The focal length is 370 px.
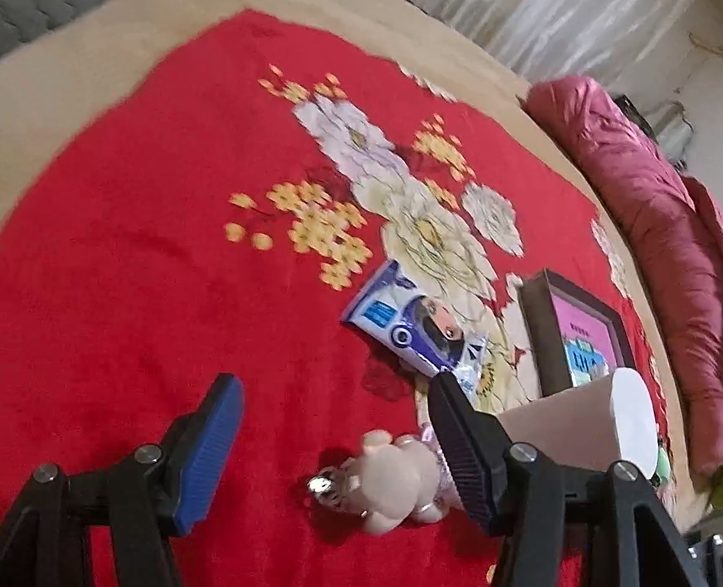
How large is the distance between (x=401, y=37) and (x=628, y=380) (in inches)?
36.94

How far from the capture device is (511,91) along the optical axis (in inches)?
44.60

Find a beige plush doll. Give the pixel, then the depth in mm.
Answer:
(390, 478), 178 mm

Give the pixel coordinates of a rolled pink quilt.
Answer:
(675, 236)

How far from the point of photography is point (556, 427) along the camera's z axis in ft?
0.701

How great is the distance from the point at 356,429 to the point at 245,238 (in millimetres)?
149

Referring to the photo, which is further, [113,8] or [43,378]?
[113,8]

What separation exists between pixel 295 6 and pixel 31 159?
64.9 cm

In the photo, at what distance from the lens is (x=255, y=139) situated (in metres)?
0.311

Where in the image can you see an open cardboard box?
(572,339)

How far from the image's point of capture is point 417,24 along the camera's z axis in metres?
1.026

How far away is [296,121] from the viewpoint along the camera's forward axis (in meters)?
0.362

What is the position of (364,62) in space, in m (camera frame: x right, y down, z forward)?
(0.011, -0.375, 0.524)

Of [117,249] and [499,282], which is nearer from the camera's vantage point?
[117,249]

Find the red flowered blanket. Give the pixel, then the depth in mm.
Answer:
[130, 254], 199 mm

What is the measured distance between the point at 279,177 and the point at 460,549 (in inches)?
12.78

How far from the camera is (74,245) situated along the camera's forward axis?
178mm

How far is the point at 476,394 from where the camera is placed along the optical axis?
11.27 inches

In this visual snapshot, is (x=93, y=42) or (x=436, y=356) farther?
(x=93, y=42)

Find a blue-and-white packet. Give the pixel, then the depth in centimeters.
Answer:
(415, 327), 26.5 centimeters

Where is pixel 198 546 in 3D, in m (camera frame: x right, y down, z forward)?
(-0.079, 0.128, 0.142)

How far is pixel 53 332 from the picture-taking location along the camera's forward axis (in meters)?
0.149
